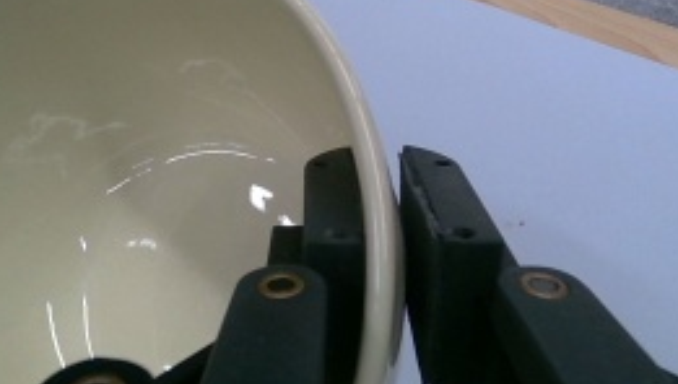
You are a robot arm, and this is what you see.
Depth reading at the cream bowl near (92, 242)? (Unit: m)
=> 0.183 m.
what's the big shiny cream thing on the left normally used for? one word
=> food
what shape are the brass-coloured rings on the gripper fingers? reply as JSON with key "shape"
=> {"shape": "round"}
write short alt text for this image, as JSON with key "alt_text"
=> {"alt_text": "Black gripper fingers on either side of the rim of a glossy cream bowl on a pale surface"}
